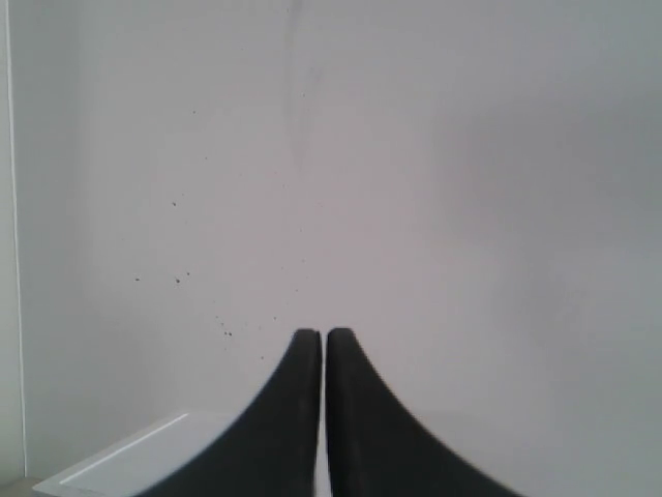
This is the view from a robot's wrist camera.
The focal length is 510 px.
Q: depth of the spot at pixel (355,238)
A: Approx. 28.3in
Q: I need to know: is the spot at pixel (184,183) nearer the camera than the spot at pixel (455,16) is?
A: No
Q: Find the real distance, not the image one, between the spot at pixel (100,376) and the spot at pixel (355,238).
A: Approx. 20.6in
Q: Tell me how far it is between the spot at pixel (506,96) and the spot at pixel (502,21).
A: Approx. 3.6in
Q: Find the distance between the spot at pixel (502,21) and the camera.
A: Approx. 24.9in
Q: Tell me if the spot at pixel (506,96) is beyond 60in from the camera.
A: No
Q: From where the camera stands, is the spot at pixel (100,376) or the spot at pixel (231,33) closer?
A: The spot at pixel (231,33)
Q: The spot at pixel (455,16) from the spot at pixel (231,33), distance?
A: Approx. 12.7in
